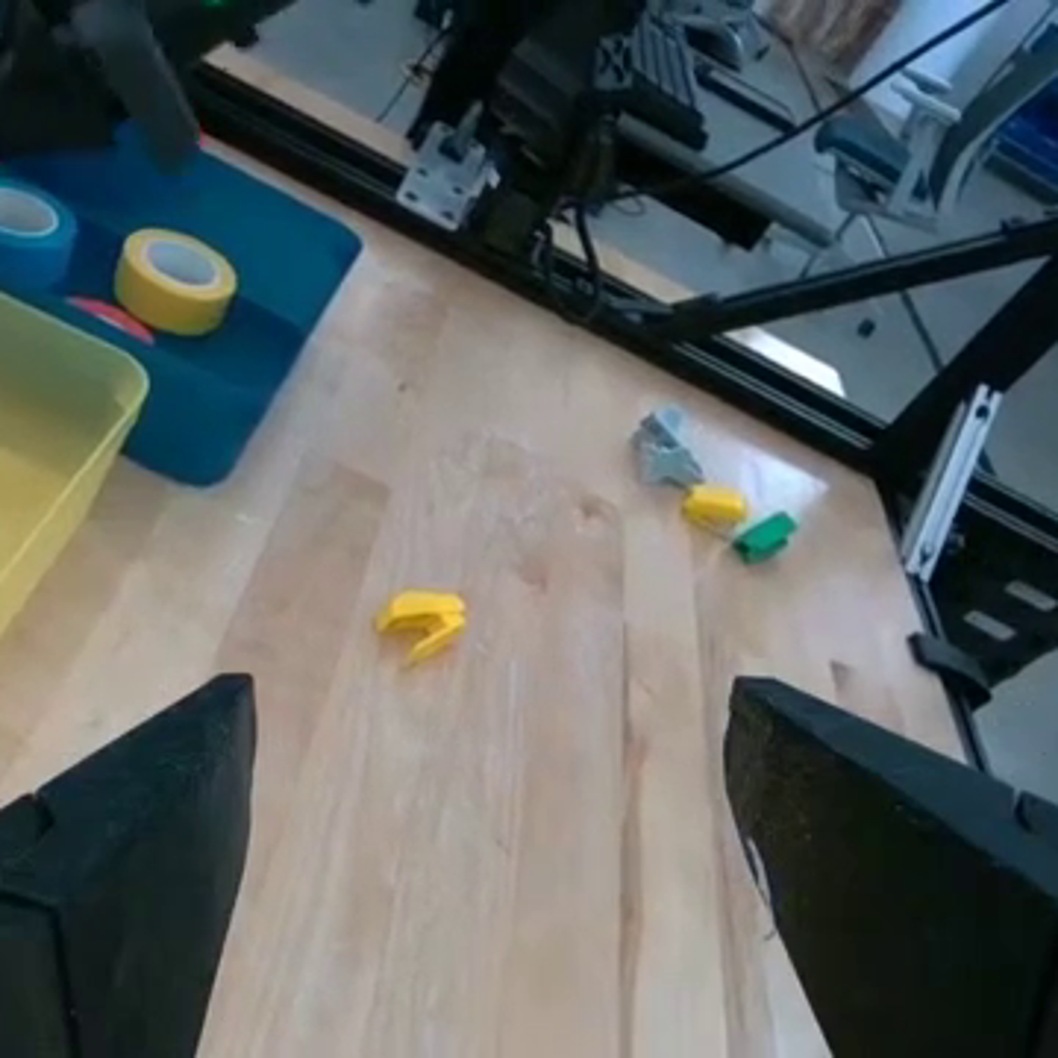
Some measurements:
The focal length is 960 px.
If the camera were level and pointing due south, would the yellow roll at (x=174, y=280) be toward the west or east? east
Does the left half of the photo contain more or less of the yellow roll at (x=174, y=280) than the right half? more
A hand reaching in from which edge of the photo is less likely to knock the blue roll at (x=19, y=233), right or left? right
